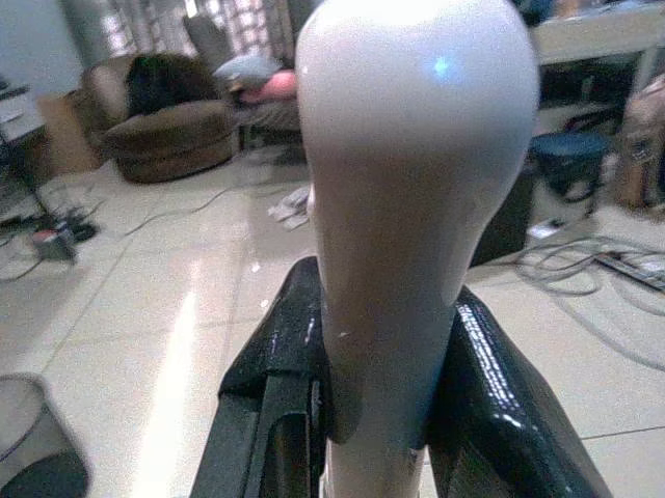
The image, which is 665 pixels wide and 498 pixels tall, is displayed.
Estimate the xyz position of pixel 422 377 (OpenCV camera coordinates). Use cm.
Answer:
(1.3, 1.9, 6.2)

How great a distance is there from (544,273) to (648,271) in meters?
0.27

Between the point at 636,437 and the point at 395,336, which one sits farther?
the point at 636,437

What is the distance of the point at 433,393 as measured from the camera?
6.7 centimetres

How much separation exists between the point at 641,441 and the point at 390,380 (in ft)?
3.32

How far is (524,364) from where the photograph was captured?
2.68 inches

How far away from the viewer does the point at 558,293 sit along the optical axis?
1152 millimetres

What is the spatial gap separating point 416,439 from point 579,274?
1.32 metres

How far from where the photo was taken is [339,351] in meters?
0.06

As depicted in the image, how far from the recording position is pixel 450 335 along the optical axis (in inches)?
2.63

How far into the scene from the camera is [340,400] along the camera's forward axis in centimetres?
6.7

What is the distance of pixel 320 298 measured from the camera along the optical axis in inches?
2.60

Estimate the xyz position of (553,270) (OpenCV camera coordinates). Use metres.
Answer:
(0.639, 0.057, 1.231)

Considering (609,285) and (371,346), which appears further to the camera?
(609,285)

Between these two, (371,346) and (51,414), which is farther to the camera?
(51,414)

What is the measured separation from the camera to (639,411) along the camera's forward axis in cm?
85.5
